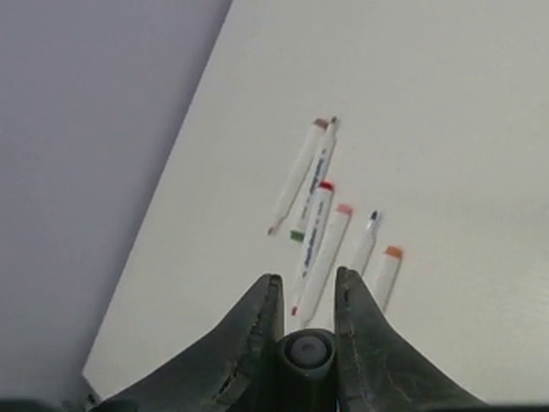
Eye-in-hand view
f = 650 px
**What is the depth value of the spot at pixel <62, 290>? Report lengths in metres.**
Around 0.786 m.

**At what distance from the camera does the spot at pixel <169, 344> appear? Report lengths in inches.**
Around 25.6 in.

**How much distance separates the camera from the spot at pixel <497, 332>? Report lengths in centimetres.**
Around 36.6 cm.

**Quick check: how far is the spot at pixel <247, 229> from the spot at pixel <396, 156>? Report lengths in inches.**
Around 7.1 in.

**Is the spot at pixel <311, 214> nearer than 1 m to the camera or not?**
Yes.

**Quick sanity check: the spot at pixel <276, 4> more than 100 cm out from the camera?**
No.

